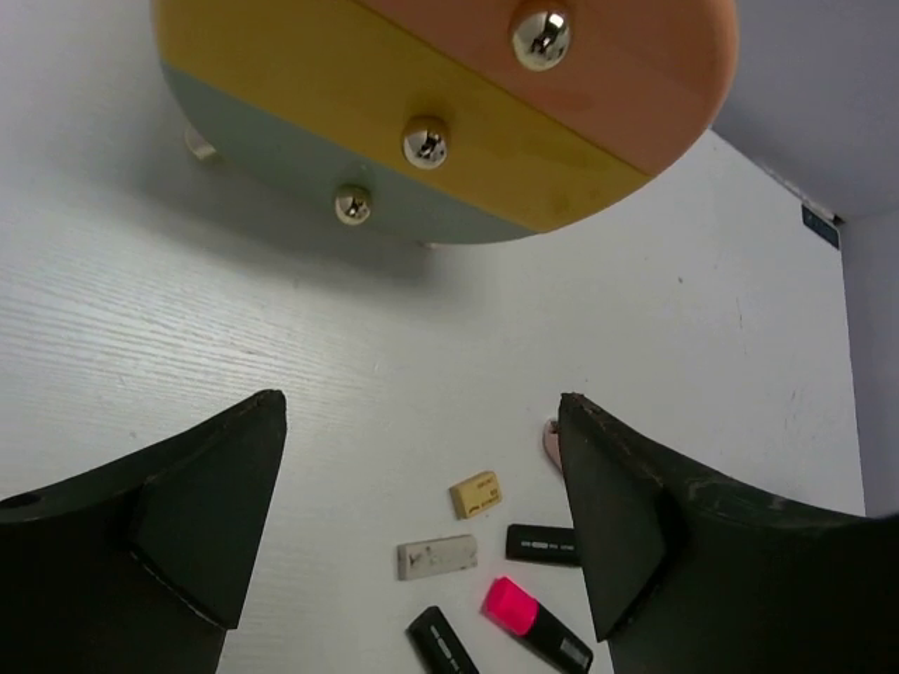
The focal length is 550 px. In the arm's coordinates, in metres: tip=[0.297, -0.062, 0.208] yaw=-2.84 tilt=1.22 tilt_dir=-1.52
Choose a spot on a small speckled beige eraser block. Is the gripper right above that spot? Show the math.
Small speckled beige eraser block: at (475, 494)
Going straight down, the gripper lands at: (232, 445)
Gap right in the image ≈ 0.160 m
Gap up in the image ≈ -0.026 m
Image right, in the arm's axes = (cos(yaw), sin(yaw)) = (cos(-2.84), sin(-2.84)) = (-0.955, -0.297)
Image up, in the arm's axes = (-sin(yaw), cos(yaw)) = (0.297, -0.955)
Move = gap right × image right + gap up × image up = 0.160 × (-0.955, -0.297) + (-0.026) × (0.297, -0.955) = (-0.161, -0.023) m
New position = tip + move = (0.297, -0.062) + (-0.161, -0.023) = (0.136, -0.085) m
Length of the move = √((-0.161)² + (-0.023)²) = 0.163 m
Lined up (within 0.02 m)? 0.163 ≥ 0.02, so no
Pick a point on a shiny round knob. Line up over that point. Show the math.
Shiny round knob: at (541, 38)
Going straight down, the gripper lands at: (232, 445)
Gap right in the image ≈ 0.034 m
Gap up in the image ≈ 0.123 m
Image right, in the arm's axes = (cos(yaw), sin(yaw)) = (cos(-2.84), sin(-2.84)) = (-0.955, -0.297)
Image up, in the arm's axes = (-sin(yaw), cos(yaw)) = (0.297, -0.955)
Move = gap right × image right + gap up × image up = 0.034 × (-0.955, -0.297) + 0.123 × (0.297, -0.955) = (0.004, -0.128) m
New position = tip + move = (0.297, -0.062) + (0.004, -0.128) = (0.301, -0.190) m
Length of the move = √(0.004² + (-0.128)²) = 0.128 m
Already lined up (within 0.02 m)? 0.128 ≥ 0.02, so no
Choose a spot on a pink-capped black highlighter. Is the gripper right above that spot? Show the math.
Pink-capped black highlighter: at (510, 607)
Going straight down, the gripper lands at: (232, 445)
Gap right in the image ≈ 0.187 m
Gap up in the image ≈ -0.099 m
Image right, in the arm's axes = (cos(yaw), sin(yaw)) = (cos(-2.84), sin(-2.84)) = (-0.955, -0.297)
Image up, in the arm's axes = (-sin(yaw), cos(yaw)) = (0.297, -0.955)
Move = gap right × image right + gap up × image up = 0.187 × (-0.955, -0.297) + (-0.099) × (0.297, -0.955) = (-0.208, 0.039) m
New position = tip + move = (0.297, -0.062) + (-0.208, 0.039) = (0.089, -0.023) m
Length of the move = √((-0.208)² + 0.039²) = 0.212 m
Lined up (within 0.02 m)? 0.212 ≥ 0.02, so no
